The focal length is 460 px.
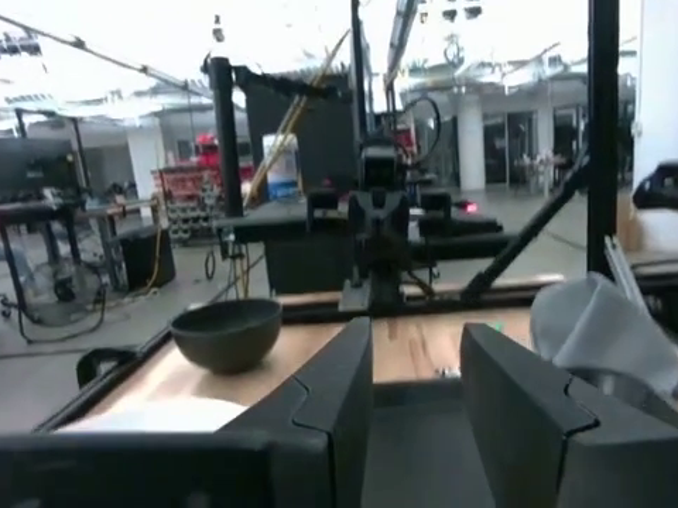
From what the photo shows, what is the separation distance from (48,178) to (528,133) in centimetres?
462.7

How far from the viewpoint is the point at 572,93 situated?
4.637m

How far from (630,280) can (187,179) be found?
17.741 feet

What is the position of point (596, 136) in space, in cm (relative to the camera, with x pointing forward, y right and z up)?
(72.2, 42.7, 19.6)

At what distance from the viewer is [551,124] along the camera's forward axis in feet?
15.558

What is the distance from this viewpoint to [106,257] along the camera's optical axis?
408.1 cm

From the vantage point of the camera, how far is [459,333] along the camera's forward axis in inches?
27.98

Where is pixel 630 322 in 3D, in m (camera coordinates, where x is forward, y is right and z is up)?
(0.507, 0.342, -0.080)

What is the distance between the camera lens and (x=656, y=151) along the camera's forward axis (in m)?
3.432

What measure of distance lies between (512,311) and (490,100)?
4592 millimetres

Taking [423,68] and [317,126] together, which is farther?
[423,68]

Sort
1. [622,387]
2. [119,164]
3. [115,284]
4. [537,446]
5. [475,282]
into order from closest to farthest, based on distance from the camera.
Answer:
[537,446], [622,387], [475,282], [115,284], [119,164]

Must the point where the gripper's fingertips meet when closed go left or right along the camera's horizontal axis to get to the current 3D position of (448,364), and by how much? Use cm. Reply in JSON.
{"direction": "right", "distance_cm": 13.2}

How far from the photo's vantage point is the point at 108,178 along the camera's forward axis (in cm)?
532.3

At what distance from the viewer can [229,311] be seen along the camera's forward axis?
0.744 meters

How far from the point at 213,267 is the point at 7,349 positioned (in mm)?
1979

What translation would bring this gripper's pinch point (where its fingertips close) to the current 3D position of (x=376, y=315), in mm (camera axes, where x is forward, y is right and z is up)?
(712, 50, -90)

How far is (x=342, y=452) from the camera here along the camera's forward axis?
64 millimetres

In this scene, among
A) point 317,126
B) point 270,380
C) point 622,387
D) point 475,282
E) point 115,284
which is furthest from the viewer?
point 115,284

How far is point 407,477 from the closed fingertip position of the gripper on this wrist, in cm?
34.6

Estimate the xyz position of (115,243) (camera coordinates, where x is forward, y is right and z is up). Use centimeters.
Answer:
(415.0, -194.7, 9.2)

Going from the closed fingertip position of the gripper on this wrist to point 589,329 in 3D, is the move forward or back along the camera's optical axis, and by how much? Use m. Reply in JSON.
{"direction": "forward", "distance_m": 0.410}

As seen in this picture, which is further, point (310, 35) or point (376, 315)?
point (310, 35)

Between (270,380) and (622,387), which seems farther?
(270,380)

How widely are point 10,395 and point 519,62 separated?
16.641ft

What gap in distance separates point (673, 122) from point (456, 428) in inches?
156.70

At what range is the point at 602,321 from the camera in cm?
51.6
